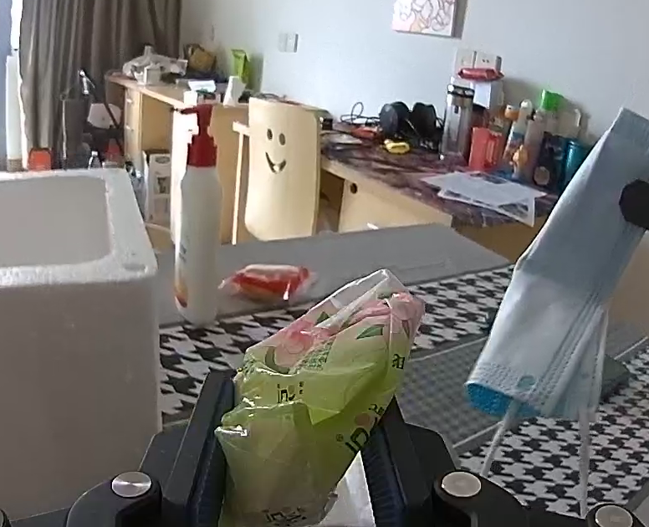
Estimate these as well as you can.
Point 540,68 has a depth from the camera of 1.30 m.
Measured in 3D, the distance from point 403,335 to point 498,150 is 1.35 m.
Measured point to point, point 69,58 and point 540,68 are 3.15 m apart.
Taking point 498,150 as the reference, point 154,7 is farther away by 1.98 m.
From point 333,100 to point 154,7 it is 2.14 m.
The scene depth at point 69,58 is 3.12 m.
Point 333,100 is more remote from the camera than point 405,43 by 0.39 m.
